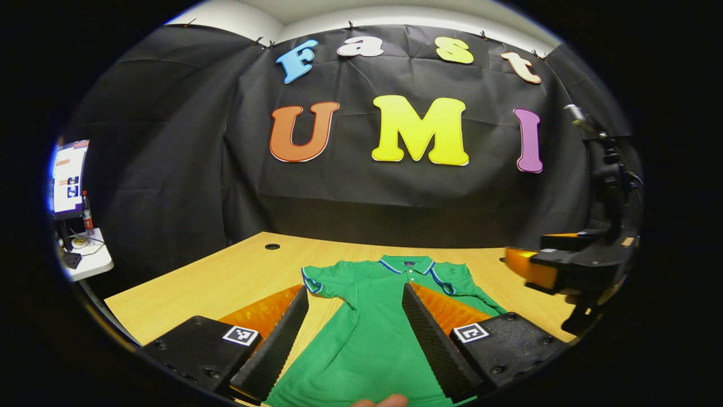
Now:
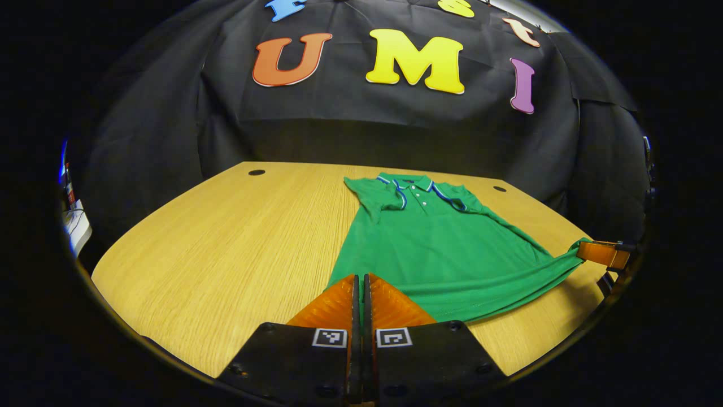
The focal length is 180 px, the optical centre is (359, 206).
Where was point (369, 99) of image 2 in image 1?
[375, 180]
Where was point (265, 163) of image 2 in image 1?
[281, 237]
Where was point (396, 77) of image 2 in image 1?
[401, 153]
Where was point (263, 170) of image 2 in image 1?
[278, 245]
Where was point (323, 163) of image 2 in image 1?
[334, 240]
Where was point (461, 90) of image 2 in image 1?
[465, 161]
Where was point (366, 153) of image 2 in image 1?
[374, 234]
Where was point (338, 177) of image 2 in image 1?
[343, 261]
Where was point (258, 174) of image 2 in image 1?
[273, 248]
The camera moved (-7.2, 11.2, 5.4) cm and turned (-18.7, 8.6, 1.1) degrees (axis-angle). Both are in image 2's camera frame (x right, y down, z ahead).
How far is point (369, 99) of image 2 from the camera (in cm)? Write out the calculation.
Same point in image 1: (375, 180)
Lens distortion: too large to triangulate
Depth: about 52.5 cm
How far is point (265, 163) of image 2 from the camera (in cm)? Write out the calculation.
Same point in image 1: (281, 237)
Lens distortion: too large to triangulate
Depth: about 63.1 cm
